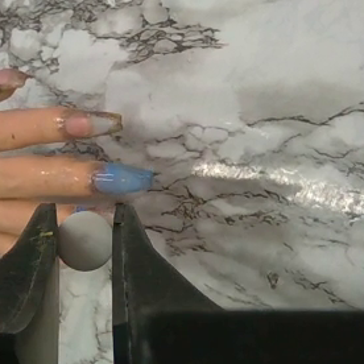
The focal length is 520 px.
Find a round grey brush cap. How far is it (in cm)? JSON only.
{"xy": [84, 242], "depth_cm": 13.6}
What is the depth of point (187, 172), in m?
0.262
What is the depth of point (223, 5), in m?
0.268
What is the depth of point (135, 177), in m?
0.187
